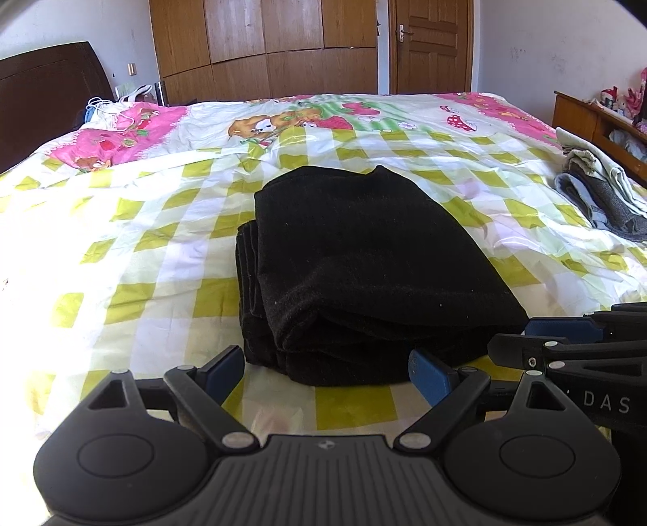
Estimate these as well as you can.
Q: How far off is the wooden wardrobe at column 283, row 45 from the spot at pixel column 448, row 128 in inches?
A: 70.8
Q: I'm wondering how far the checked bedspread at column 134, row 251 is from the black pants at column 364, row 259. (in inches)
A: 11.9
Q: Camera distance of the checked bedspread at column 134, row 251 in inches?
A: 13.3
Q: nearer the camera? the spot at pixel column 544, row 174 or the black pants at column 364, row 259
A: black pants at column 364, row 259
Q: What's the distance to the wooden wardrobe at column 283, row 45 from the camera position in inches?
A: 66.7
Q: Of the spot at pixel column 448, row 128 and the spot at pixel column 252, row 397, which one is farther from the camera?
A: spot at pixel column 448, row 128
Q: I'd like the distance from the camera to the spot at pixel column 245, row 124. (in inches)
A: 30.0
